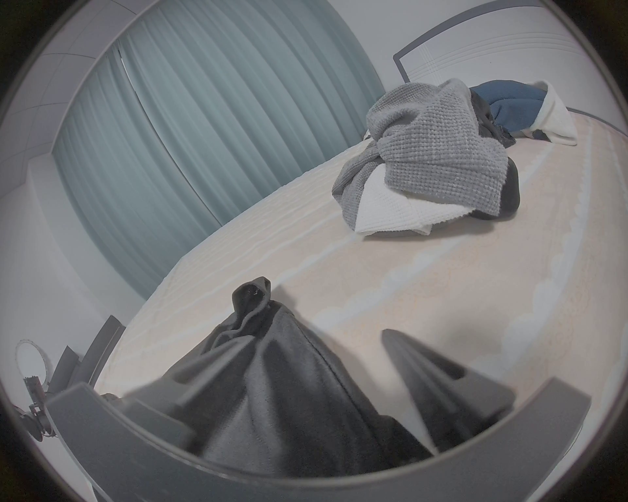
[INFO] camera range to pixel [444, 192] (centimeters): 8.8
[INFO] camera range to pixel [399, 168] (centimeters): 10.3
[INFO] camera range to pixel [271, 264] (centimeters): 22.5
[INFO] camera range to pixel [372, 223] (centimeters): 13.9
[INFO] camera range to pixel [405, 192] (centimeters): 11.6
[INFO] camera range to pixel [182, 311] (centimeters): 26.4
